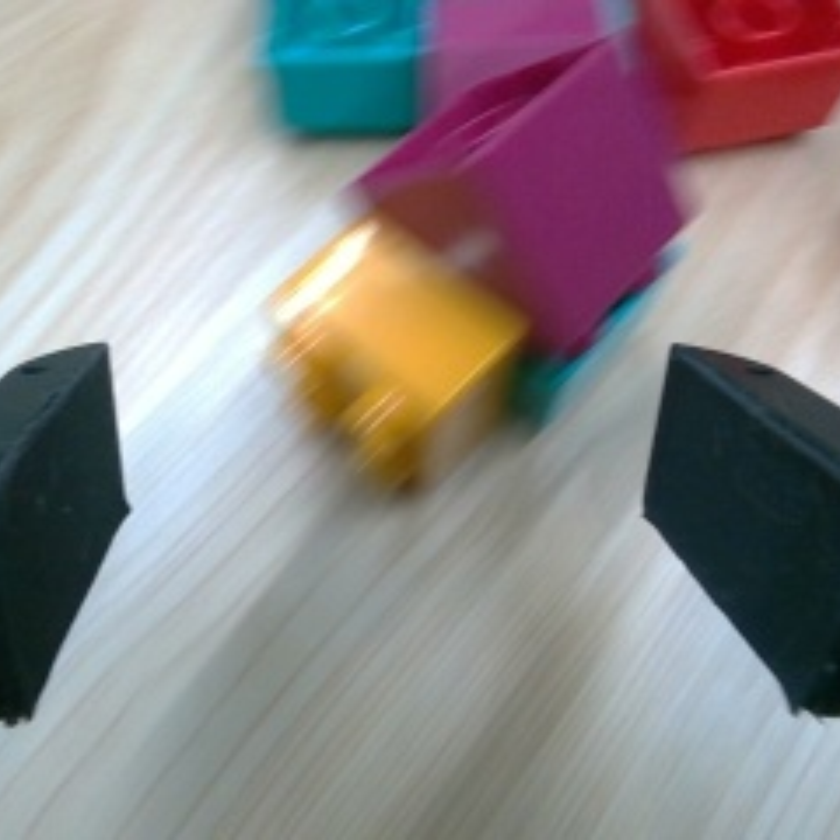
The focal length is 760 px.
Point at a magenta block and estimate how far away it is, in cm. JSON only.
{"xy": [523, 183], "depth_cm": 10.3}
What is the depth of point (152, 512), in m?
0.13
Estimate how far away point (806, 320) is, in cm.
14.1
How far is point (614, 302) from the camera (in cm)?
11.9
